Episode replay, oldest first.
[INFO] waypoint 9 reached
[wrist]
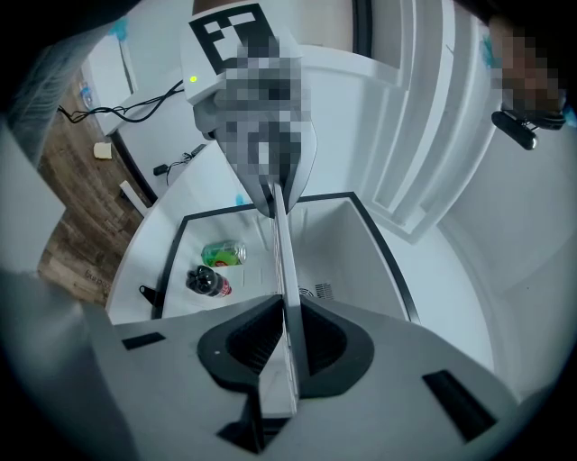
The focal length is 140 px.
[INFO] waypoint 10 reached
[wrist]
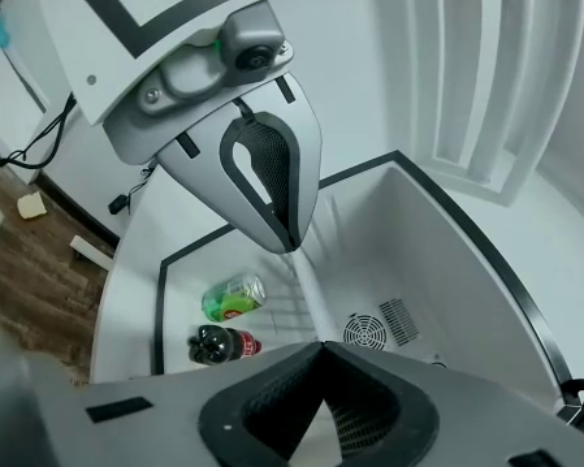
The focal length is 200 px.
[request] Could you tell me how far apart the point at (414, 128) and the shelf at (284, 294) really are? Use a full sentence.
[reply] Going straight from the point at (414, 128) to the shelf at (284, 294) covers 996 millimeters.
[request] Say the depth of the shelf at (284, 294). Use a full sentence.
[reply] Seen from the camera, the shelf at (284, 294) lies at a depth of 434 millimeters.
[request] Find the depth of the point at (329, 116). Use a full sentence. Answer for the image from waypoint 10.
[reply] The z-distance from the camera to the point at (329, 116) is 738 millimeters.
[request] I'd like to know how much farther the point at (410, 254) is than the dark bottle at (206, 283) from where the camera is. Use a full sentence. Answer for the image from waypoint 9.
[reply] Behind the dark bottle at (206, 283), at a greater camera distance, sits the point at (410, 254), by 520 millimeters.
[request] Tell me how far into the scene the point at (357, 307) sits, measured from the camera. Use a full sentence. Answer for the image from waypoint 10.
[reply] The picture puts the point at (357, 307) at a depth of 360 millimeters.
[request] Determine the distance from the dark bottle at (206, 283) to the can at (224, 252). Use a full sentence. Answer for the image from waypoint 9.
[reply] The actual distance between the dark bottle at (206, 283) and the can at (224, 252) is close to 89 millimeters.
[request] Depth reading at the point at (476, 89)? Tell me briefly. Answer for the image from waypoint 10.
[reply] The depth of the point at (476, 89) is 529 millimeters.
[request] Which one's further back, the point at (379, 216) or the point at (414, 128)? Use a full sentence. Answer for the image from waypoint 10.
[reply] Comparing how far the point at (379, 216) and the point at (414, 128) are from the camera, the farther is the point at (414, 128).
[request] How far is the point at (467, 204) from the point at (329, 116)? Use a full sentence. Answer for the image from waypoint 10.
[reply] A string stretched from the point at (467, 204) to the point at (329, 116) would measure 763 millimeters.
